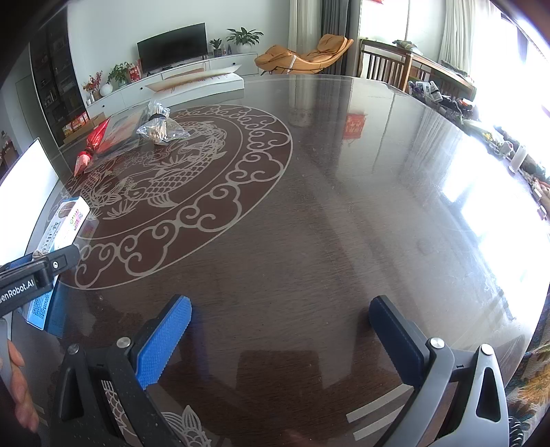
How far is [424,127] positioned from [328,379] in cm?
42.5

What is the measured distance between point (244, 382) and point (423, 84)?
1.02m

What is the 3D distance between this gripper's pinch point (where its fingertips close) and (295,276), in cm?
1.6

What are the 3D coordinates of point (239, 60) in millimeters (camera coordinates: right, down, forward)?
(-477, -2163, 1908)

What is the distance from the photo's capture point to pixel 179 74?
1.75 m

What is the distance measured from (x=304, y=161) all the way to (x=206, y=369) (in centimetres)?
18.7

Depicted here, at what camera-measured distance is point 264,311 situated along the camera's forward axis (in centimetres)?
11.3

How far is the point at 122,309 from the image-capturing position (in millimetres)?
108

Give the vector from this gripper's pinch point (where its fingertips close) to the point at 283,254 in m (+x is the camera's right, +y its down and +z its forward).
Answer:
(0.002, -0.025, 0.005)

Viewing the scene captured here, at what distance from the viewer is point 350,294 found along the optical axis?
118mm

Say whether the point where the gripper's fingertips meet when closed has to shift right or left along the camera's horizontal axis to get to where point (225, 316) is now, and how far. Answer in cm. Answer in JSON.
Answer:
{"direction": "left", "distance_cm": 3.1}

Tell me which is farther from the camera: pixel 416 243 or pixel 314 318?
pixel 416 243

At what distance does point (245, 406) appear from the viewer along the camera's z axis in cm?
8.1

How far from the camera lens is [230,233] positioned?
5.69 inches

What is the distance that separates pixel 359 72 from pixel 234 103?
232.1 centimetres

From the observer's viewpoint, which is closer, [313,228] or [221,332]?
[221,332]

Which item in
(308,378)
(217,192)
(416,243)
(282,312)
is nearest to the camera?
(308,378)

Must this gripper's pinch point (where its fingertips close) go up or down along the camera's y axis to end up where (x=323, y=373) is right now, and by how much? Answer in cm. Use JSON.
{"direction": "down", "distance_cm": 3.5}

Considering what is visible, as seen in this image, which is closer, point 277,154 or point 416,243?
point 416,243

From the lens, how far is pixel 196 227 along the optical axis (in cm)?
14.8

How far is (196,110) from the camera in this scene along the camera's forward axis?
0.30m

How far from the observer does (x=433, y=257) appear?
0.431 feet

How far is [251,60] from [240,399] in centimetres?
296.1

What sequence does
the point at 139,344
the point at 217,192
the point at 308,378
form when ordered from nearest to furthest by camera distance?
1. the point at 139,344
2. the point at 308,378
3. the point at 217,192

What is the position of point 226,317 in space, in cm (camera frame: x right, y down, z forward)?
(-3.0, 4.6, 11.1)

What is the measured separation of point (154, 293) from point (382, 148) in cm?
27.3

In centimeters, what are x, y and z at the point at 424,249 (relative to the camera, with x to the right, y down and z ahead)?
(11.3, 1.0, 13.6)
